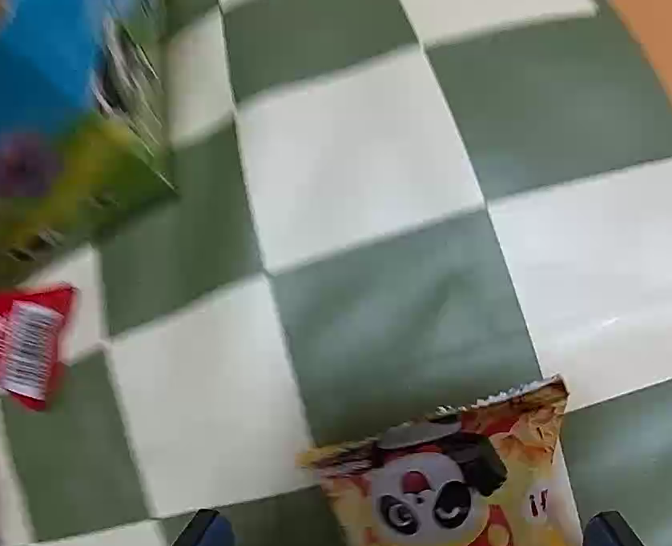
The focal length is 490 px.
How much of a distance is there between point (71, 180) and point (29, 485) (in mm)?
142

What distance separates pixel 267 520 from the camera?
15.9cm

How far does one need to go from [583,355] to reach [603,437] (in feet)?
0.092

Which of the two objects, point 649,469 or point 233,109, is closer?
point 649,469

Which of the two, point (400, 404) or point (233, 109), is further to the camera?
point (233, 109)

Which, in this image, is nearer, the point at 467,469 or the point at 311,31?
the point at 467,469

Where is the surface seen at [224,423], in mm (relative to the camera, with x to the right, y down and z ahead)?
(-41, 53, 172)

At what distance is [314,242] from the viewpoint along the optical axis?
0.595 ft

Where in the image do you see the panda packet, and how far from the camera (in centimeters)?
(468, 535), 12.9 centimeters

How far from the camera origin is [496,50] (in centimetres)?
18.3

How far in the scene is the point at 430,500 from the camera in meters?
0.135

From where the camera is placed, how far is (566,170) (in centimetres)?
16.3

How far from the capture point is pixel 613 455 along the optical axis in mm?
133

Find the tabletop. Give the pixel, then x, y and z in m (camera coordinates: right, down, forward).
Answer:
(378,175), at (0.015, -0.036, 0.181)

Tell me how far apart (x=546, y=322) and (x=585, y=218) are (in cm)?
4.0

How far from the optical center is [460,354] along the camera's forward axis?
157 millimetres

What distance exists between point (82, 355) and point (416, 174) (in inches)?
6.11

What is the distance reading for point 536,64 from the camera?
177 millimetres

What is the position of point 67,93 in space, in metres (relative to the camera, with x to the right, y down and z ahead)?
(-0.088, -0.063, 0.139)
